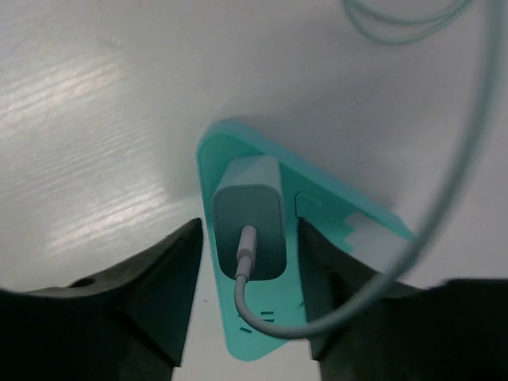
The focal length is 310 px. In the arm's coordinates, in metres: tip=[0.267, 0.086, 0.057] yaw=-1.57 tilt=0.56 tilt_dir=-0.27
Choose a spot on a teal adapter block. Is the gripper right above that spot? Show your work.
Teal adapter block: at (314, 196)
Going straight down, the gripper lands at: (249, 227)
Offset right in the picture ≈ 0.033 m
Offset up in the picture ≈ 0.013 m
Picture right, in the arm's axes = (cos(yaw), sin(yaw)) = (cos(-1.57), sin(-1.57)) = (0.001, -1.000)
Picture up, in the arm's axes = (-sin(yaw), cos(yaw)) = (1.000, 0.001)
Move = offset right × picture right + offset up × picture up = 0.033 × (0.001, -1.000) + 0.013 × (1.000, 0.001) = (0.013, -0.033) m
New position = tip + move = (0.267, 0.086) + (0.013, -0.033) = (0.280, 0.053) m
Length of the move = √(0.013² + (-0.033)²) = 0.035 m
Lined up (within 0.02 m)? 0.035 ≥ 0.02, so no
